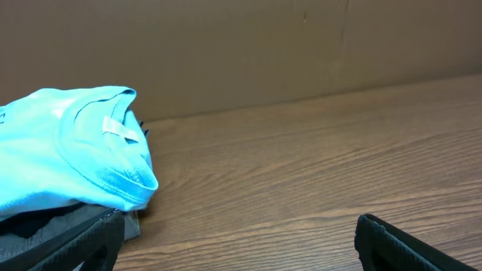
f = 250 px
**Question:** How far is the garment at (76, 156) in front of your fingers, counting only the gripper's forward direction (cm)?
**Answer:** 15.0 centimetres

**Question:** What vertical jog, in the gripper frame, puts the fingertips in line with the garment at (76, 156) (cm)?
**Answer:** 6.1 centimetres down

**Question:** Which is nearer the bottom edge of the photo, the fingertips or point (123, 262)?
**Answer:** Point (123, 262)

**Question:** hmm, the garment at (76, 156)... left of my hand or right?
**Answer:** Left

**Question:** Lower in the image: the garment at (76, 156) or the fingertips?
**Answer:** The fingertips

